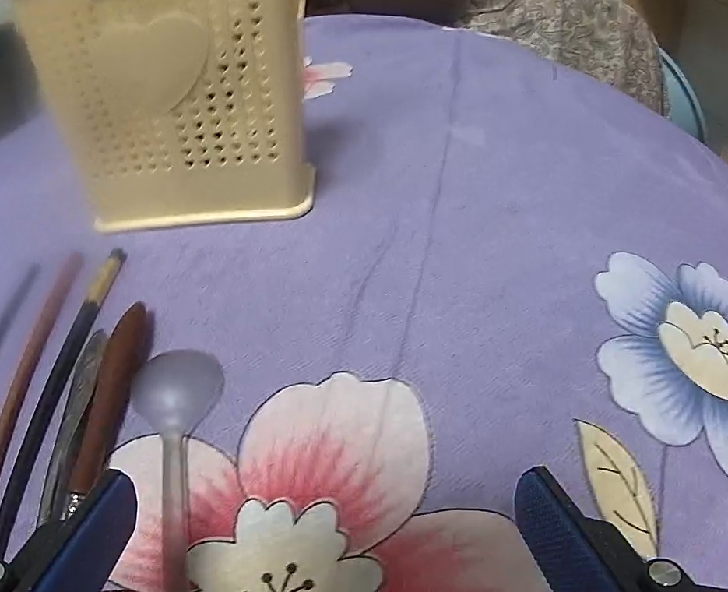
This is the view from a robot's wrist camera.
Prompt: Depth estimate for pixel (658, 103), please.
Response: ~71.5 cm

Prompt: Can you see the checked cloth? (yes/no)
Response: no

Prompt: What is the true 3D distance from pixel (3, 405) to pixel (58, 143)?
Response: ~30.4 cm

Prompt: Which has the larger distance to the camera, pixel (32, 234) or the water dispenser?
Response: I don't see a water dispenser.

